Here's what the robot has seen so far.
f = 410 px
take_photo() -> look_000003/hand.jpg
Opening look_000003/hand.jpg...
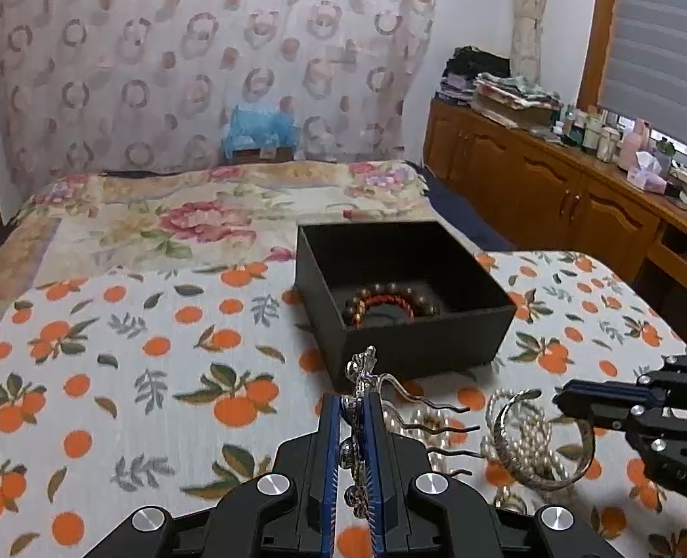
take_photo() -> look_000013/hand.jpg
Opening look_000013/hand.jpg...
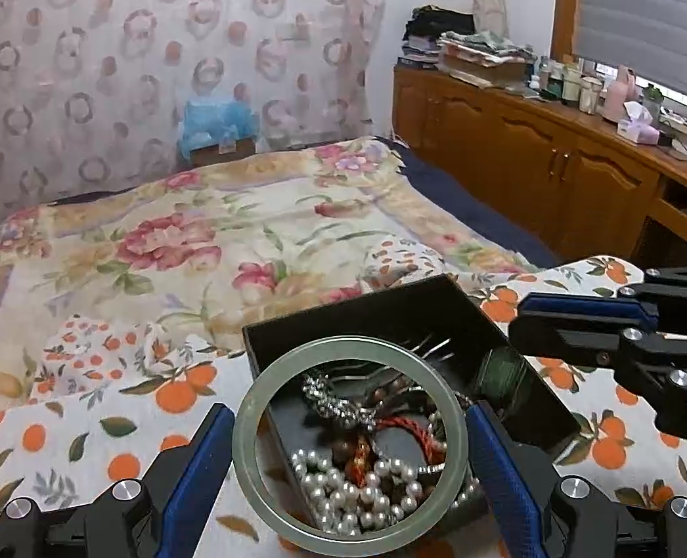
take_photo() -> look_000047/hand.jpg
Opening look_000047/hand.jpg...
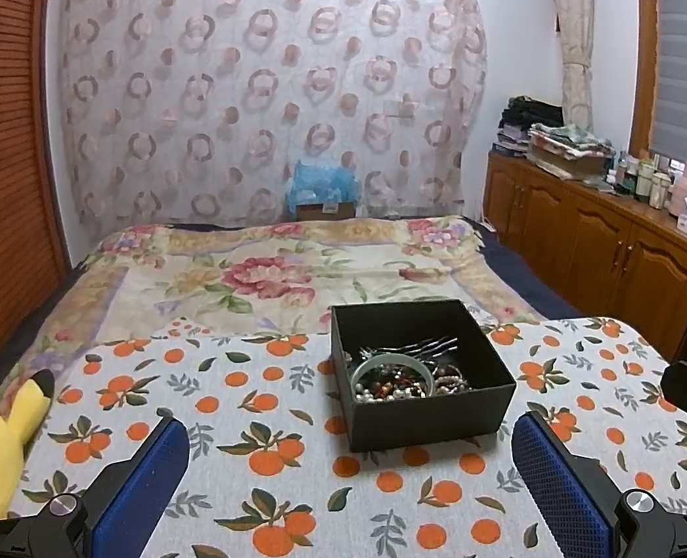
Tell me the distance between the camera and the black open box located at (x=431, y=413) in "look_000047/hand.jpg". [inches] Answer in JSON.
{"answer_in": 11.0}
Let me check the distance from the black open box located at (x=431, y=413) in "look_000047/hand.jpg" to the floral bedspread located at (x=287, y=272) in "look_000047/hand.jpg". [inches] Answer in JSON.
{"answer_in": 38.1}
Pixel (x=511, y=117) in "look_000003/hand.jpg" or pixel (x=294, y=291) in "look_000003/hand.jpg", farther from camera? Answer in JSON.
{"answer": "pixel (x=511, y=117) in \"look_000003/hand.jpg\""}
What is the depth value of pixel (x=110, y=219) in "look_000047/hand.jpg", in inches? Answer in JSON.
{"answer_in": 78.3}
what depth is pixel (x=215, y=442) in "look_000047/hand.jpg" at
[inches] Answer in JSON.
{"answer_in": 11.6}
